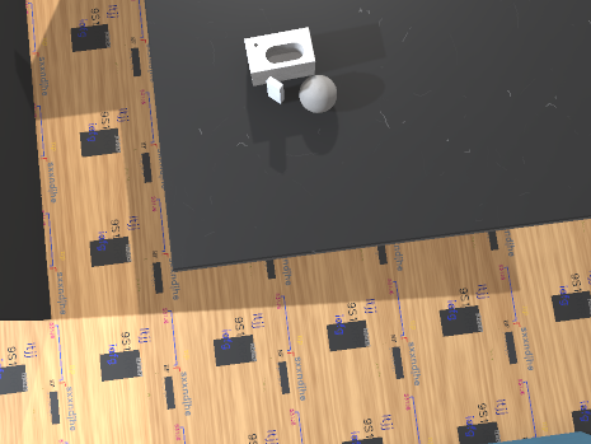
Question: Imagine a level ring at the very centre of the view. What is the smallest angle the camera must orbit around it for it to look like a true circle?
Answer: about 7°

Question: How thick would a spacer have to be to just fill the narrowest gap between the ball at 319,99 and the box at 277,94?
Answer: about 0.7in

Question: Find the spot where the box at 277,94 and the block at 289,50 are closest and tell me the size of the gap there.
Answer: about 0.4in

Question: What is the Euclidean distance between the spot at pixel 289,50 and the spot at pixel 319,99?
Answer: about 2.8in

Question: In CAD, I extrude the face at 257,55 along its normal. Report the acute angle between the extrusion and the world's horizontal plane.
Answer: about 90°

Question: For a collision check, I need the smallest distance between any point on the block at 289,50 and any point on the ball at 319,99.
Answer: about 0.3in

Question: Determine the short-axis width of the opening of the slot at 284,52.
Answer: about 0.8in

